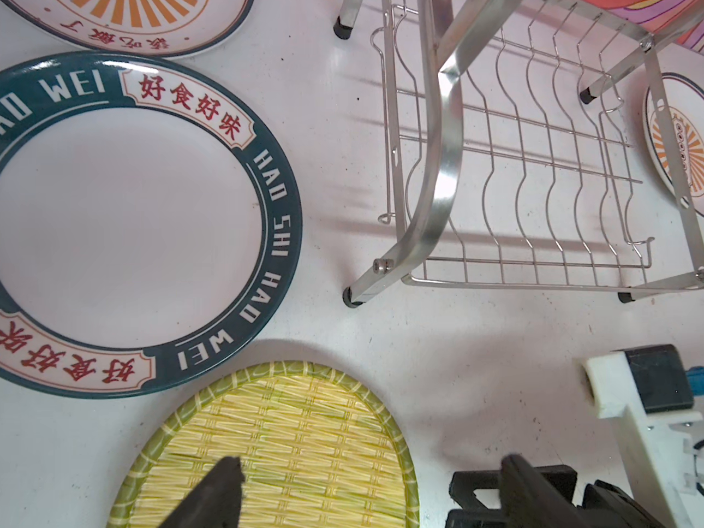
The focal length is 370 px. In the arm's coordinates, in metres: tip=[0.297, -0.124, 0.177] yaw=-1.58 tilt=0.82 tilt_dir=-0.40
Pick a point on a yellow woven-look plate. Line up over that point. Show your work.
Yellow woven-look plate: pixel (329, 504)
Where the gripper would land: (275, 425)
Error right in the image ≈ 0.038 m
Error up in the image ≈ -0.047 m
Image right, in the arm's axes = (cos(yaw), sin(yaw)) = (cos(-1.58), sin(-1.58)) = (-0.009, -1.000)
Image up, in the arm's axes = (-sin(yaw), cos(yaw)) = (1.000, -0.009)
Move = error right × image right + error up × image up = 0.038 × (-0.009, -1.000) + (-0.047) × (1.000, -0.009) = (-0.047, -0.038) m
Goal = tip + move = (0.297, -0.124) + (-0.047, -0.038) = (0.250, -0.162) m
Length of the move = √((-0.047)² + (-0.038)²) = 0.060 m
Lined up to begin with (within 0.02 m)? 0.060 ≥ 0.02, so no
